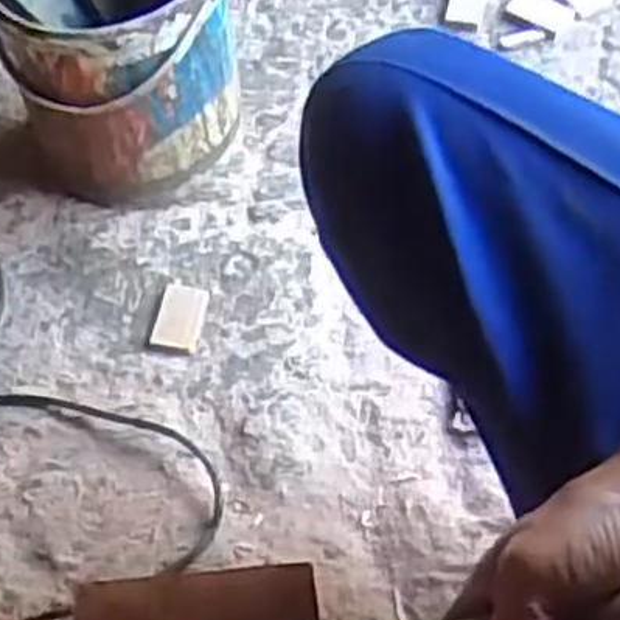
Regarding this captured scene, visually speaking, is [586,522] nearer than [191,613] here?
Yes

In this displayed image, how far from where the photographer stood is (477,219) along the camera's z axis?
0.50 m

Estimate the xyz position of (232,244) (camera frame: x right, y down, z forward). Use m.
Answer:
(-0.063, -0.053, 0.873)

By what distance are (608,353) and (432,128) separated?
0.435 feet

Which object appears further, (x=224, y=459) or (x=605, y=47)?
(x=605, y=47)

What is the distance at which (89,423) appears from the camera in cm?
79.0

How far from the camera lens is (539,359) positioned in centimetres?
49.3

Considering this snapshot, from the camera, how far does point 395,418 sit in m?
0.78

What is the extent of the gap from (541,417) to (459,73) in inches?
6.76

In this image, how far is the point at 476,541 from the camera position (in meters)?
0.73

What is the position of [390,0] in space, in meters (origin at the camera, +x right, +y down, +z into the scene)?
(0.076, -0.291, 1.035)

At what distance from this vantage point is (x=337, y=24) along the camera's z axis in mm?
1021

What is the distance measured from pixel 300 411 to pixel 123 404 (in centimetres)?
13.3

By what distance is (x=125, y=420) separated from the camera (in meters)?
0.79

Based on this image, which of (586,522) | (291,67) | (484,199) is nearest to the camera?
(586,522)

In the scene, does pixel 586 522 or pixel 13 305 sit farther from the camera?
pixel 13 305

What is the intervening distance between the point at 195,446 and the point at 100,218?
0.747 ft

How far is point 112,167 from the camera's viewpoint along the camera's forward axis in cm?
84.5

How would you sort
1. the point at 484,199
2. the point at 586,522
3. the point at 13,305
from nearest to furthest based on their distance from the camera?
the point at 586,522, the point at 484,199, the point at 13,305

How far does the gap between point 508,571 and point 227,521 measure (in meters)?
0.34

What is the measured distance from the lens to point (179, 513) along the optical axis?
2.450ft

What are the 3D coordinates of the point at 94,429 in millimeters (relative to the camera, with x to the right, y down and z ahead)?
(-160, 89, 787)

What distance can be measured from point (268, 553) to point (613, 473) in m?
0.34
